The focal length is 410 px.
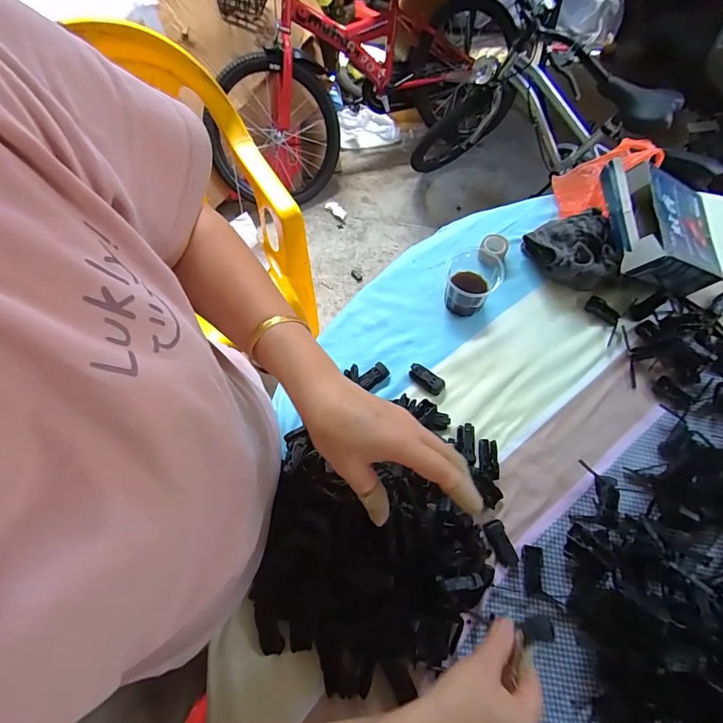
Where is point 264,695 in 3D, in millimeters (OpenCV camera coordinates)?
(-93, 321, 397)

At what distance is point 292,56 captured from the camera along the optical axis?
1499 millimetres

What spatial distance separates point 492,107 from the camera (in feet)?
4.74

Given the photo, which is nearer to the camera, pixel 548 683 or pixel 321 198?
pixel 548 683

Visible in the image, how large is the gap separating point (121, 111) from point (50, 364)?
0.486ft

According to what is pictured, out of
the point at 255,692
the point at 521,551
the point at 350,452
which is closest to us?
the point at 350,452

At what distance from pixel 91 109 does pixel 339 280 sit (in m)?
1.39

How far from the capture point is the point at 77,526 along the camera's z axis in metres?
0.18

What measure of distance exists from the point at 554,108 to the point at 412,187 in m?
0.60

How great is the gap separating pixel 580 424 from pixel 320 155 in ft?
5.17

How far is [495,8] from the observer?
1.94 meters

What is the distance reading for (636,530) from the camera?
0.47 meters

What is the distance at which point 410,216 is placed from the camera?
5.728 feet

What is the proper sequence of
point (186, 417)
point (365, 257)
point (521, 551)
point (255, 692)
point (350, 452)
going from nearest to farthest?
1. point (186, 417)
2. point (350, 452)
3. point (255, 692)
4. point (521, 551)
5. point (365, 257)

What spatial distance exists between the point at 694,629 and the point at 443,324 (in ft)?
1.34

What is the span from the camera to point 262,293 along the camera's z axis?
33.4 centimetres

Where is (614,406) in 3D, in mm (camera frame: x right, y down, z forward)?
(323, 57, 526)

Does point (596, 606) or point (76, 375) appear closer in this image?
point (76, 375)

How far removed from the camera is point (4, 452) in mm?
160

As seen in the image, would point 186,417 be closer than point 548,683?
Yes

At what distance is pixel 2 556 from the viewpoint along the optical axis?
15.7cm

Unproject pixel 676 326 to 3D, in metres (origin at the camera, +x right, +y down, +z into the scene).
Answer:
(0.418, -0.046, 0.548)

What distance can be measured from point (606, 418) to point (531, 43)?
4.094ft
